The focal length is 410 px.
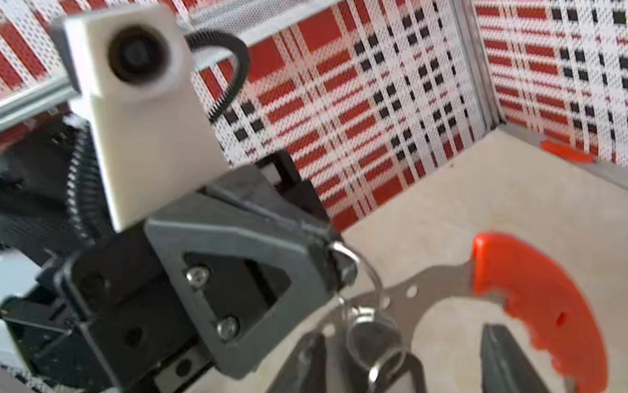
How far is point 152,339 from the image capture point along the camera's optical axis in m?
0.18

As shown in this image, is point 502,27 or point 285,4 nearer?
point 285,4

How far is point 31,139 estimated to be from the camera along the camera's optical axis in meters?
0.23

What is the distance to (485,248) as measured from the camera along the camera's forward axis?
0.365ft

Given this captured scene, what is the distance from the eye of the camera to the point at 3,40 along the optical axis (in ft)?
2.08

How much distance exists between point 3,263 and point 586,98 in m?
0.74

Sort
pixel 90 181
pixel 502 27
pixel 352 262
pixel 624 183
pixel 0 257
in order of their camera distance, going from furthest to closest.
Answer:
pixel 502 27 → pixel 624 183 → pixel 0 257 → pixel 90 181 → pixel 352 262

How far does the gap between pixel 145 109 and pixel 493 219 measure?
1.960 feet

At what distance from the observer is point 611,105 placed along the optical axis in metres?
0.57

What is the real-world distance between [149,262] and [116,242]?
1.3 centimetres

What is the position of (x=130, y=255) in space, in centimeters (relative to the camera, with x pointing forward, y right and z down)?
(17.2, -6.3, 1.8)

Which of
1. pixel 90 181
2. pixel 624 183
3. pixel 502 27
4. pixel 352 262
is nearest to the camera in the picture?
pixel 352 262

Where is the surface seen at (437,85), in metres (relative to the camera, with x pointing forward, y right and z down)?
(0.827, 0.267, -0.221)

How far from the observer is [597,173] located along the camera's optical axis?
0.61 m

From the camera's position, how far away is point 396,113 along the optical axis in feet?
2.72

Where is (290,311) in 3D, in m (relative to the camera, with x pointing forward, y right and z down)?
(0.145, -0.006, 0.034)

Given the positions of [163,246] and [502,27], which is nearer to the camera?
[163,246]

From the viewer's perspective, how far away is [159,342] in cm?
18.0

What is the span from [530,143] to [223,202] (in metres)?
0.75

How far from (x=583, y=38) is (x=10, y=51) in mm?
829

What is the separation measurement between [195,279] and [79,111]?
83mm

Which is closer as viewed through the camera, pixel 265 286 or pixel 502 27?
pixel 265 286

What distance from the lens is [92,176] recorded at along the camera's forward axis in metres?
0.20
